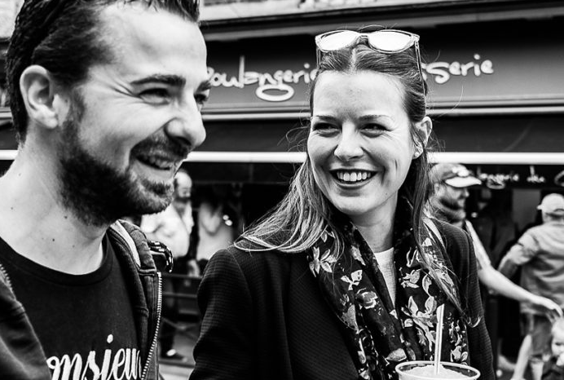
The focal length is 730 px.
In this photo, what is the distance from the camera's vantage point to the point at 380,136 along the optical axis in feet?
6.02

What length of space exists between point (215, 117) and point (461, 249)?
867 centimetres

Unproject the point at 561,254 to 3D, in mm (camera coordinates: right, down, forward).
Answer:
(2382, 548, 6262)

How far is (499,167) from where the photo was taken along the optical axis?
7.43 meters

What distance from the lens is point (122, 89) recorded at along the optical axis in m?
1.30

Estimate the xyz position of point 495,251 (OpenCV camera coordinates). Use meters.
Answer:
(2.40, 0.69, 8.23)

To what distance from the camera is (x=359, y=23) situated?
929 cm

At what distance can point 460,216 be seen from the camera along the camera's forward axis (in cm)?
527

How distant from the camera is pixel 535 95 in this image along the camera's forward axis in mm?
8803

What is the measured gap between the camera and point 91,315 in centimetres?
137

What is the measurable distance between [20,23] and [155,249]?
2.01 ft

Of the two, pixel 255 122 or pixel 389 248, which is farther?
pixel 255 122

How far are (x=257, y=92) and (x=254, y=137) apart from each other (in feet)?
4.33

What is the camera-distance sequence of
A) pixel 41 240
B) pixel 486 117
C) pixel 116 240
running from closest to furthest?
pixel 41 240 < pixel 116 240 < pixel 486 117

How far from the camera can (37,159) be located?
135 cm

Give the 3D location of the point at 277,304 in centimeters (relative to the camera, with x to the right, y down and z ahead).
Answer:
(-1, 27, 172)

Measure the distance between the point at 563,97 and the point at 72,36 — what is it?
8.22m

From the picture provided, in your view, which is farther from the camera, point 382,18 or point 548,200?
point 382,18

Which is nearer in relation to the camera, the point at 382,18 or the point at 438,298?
the point at 438,298

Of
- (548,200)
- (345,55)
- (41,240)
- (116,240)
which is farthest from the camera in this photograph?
(548,200)

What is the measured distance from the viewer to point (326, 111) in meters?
1.85

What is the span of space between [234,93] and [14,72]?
30.4 ft

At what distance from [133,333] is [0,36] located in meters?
11.4
